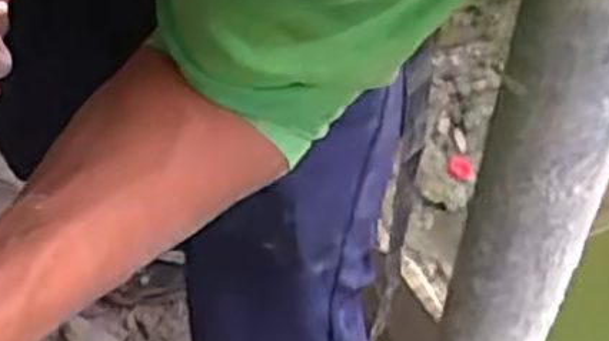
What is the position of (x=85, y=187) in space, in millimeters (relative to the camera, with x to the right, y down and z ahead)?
(-85, 7, 373)

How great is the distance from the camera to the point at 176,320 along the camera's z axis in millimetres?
1157

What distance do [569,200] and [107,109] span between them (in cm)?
18.6

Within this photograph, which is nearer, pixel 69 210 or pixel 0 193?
pixel 69 210

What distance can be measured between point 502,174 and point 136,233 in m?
0.144

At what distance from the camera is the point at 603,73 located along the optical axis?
1.108 feet

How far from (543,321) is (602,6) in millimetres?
179

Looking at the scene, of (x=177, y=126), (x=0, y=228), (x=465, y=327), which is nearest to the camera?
(x=0, y=228)

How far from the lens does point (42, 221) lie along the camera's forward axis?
1.170 feet

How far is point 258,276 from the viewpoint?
0.612m

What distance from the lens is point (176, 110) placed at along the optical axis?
0.405m

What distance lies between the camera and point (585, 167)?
37.5 centimetres

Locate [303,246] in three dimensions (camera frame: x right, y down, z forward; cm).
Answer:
(-0.1, 4.6, 60.3)

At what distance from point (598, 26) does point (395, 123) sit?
29.3cm

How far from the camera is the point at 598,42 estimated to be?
329 mm

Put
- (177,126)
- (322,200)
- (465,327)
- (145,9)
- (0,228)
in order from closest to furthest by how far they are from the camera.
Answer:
(0,228) < (177,126) < (465,327) < (322,200) < (145,9)

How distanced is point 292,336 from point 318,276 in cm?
4.5

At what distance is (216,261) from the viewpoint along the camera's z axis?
25.55 inches

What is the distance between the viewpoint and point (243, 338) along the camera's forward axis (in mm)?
637

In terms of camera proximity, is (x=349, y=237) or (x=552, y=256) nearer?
(x=552, y=256)

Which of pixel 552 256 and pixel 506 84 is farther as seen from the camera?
pixel 552 256

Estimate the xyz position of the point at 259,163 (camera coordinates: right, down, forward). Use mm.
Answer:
(-20, -3, 431)
